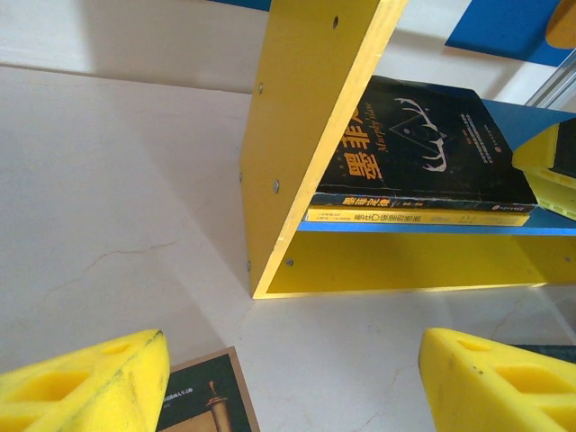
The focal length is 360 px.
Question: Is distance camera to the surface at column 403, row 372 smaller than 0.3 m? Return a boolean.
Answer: False

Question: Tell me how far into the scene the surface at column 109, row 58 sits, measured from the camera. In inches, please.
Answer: 19.5 in.

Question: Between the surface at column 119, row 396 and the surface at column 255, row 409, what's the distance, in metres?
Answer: 0.273 m.

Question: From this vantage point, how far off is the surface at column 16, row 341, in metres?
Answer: 0.293 m.

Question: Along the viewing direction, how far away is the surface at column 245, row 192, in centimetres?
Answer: 42.2 cm.

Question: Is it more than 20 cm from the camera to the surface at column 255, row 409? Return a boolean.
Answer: True

